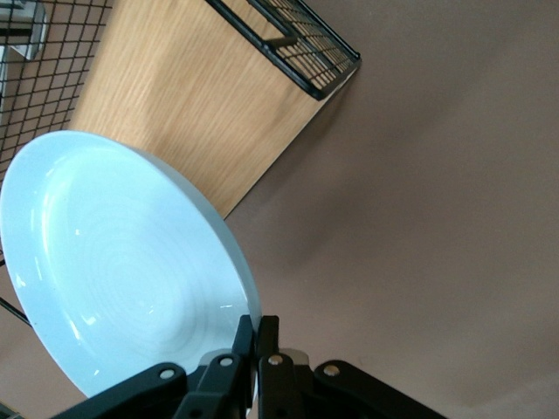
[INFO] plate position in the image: column 122, row 261
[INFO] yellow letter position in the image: No yellow letter visible.
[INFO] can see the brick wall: No.
